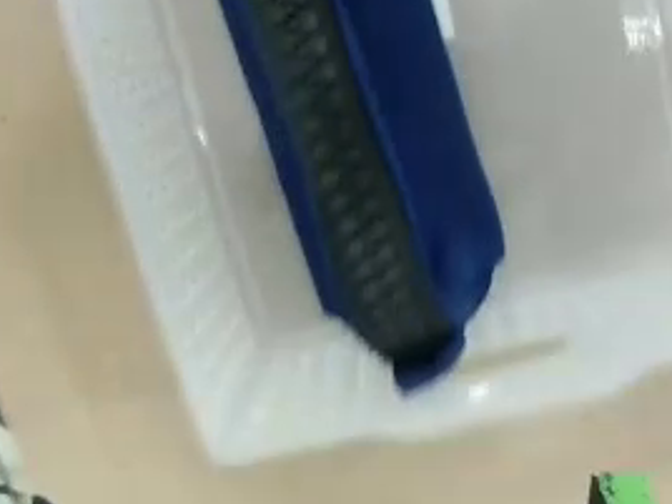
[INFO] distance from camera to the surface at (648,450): 14.1 inches
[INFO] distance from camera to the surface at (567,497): 14.5 inches
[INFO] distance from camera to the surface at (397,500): 14.9 inches
